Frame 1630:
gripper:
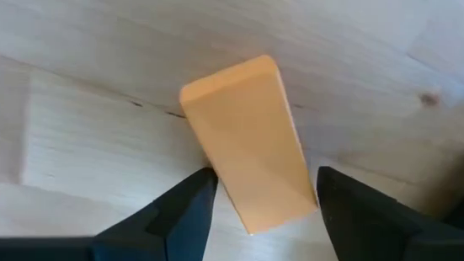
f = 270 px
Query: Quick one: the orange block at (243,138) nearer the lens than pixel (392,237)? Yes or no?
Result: No.
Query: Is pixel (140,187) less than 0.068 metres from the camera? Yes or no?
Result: No.
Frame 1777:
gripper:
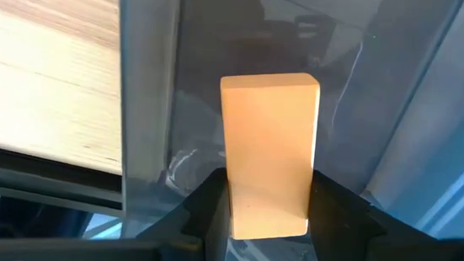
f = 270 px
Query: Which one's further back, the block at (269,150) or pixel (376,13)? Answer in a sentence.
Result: It's pixel (376,13).
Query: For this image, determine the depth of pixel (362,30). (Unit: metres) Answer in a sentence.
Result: That's 0.12 metres.
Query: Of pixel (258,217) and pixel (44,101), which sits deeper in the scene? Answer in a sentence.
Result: Pixel (44,101) is the more distant one.
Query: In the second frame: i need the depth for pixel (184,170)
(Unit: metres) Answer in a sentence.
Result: It's about 0.16 metres away.
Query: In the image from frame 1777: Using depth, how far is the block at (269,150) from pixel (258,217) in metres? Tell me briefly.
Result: Roughly 0.03 metres in a straight line.
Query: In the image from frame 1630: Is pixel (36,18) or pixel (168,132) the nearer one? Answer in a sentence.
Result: Pixel (36,18) is closest.
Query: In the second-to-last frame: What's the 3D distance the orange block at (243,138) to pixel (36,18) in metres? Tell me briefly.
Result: ~0.07 metres
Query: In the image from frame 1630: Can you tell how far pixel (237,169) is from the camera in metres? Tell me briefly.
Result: Roughly 0.09 metres.
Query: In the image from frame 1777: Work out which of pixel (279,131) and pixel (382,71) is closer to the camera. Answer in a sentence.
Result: Pixel (279,131) is in front.
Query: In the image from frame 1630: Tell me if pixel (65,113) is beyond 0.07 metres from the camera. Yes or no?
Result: Yes.
